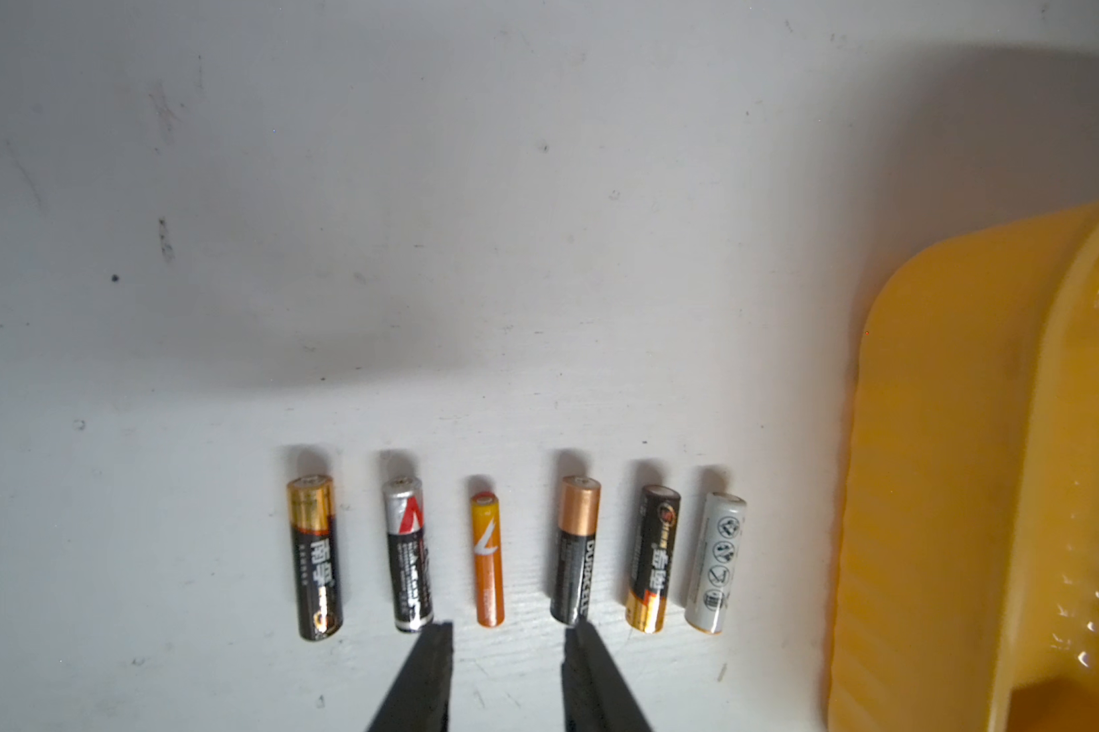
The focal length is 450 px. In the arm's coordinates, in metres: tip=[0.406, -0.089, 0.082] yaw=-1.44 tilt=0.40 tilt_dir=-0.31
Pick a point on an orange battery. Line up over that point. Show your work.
Orange battery: at (485, 504)
Where the gripper would land: (482, 525)
Error right in the image ~ 0.001 m
Error up in the image ~ 0.007 m
Image right, in the arm's axes = (cos(yaw), sin(yaw)) = (cos(-1.44), sin(-1.44)) = (0.130, -0.991)
Image up, in the arm's axes = (-sin(yaw), cos(yaw)) = (0.991, 0.130)
Move = error right * image right + error up * image up = 0.001 * (0.130, -0.991) + 0.007 * (0.991, 0.130) = (0.007, 0.000) m
Target = tip + move = (0.406, -0.089) + (0.007, 0.000) = (0.413, -0.089) m
Length of the move = sqrt(0.007**2 + 0.000**2) = 0.007 m
Lined up before moving (within 0.02 m)? 0.007 < 0.02, so yes
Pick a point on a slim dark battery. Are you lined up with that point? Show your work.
Slim dark battery: at (312, 507)
Where the gripper would land: (482, 525)
Error right in the image ~ -0.054 m
Error up in the image ~ 0.011 m
Image right, in the arm's axes = (cos(yaw), sin(yaw)) = (cos(-1.44), sin(-1.44)) = (0.130, -0.991)
Image up, in the arm's axes = (-sin(yaw), cos(yaw)) = (0.991, 0.130)
Move = error right * image right + error up * image up = -0.054 * (0.130, -0.991) + 0.011 * (0.991, 0.130) = (0.004, 0.055) m
Target = tip + move = (0.406, -0.089) + (0.004, 0.055) = (0.410, -0.034) m
Length of the move = sqrt(0.004**2 + 0.055**2) = 0.055 m
Lined up (within 0.02 m)? 0.055 >= 0.02, so no
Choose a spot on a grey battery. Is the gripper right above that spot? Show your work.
Grey battery: at (724, 507)
Where the gripper would land: (482, 525)
Error right in the image ~ 0.088 m
Error up in the image ~ 0.002 m
Image right, in the arm's axes = (cos(yaw), sin(yaw)) = (cos(-1.44), sin(-1.44)) = (0.130, -0.991)
Image up, in the arm's axes = (-sin(yaw), cos(yaw)) = (0.991, 0.130)
Move = error right * image right + error up * image up = 0.088 * (0.130, -0.991) + 0.002 * (0.991, 0.130) = (0.013, -0.087) m
Target = tip + move = (0.406, -0.089) + (0.013, -0.087) = (0.419, -0.176) m
Length of the move = sqrt(0.013**2 + (-0.087)**2) = 0.088 m
Lined up (within 0.02 m)? 0.088 >= 0.02, so no
